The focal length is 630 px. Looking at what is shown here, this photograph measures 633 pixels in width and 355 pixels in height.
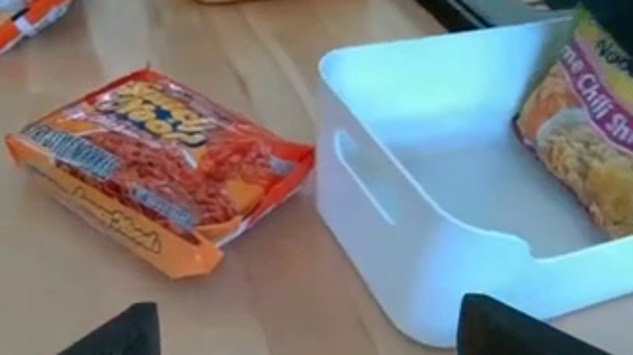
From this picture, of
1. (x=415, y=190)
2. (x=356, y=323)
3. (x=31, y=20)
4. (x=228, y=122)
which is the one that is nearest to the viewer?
(x=415, y=190)

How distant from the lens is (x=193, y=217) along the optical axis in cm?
28.1

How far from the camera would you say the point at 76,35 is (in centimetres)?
45.6

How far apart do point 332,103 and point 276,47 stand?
0.20 meters

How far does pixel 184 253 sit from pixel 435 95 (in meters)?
0.18

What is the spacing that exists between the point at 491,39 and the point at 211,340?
22.4 cm

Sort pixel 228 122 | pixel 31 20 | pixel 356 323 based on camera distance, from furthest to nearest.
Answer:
pixel 31 20, pixel 228 122, pixel 356 323

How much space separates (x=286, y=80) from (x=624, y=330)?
0.26m

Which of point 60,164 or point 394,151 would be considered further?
point 394,151

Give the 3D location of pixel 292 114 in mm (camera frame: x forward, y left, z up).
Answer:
(413, 17, 40)

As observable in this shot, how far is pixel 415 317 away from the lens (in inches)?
10.71

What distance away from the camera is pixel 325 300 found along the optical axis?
0.30 metres

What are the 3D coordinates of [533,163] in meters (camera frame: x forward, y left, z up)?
(0.402, -0.130, 0.008)

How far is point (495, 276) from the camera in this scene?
253mm

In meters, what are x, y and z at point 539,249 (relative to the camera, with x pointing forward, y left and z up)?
(0.341, -0.115, -0.039)

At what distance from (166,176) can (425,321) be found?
5.28 inches

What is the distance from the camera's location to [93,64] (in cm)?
42.9

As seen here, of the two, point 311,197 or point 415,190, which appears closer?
point 415,190

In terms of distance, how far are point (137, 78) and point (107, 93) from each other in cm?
2.5

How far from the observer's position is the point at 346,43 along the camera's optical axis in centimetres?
49.7

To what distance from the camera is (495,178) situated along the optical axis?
0.39 meters

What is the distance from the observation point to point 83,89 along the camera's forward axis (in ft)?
1.32
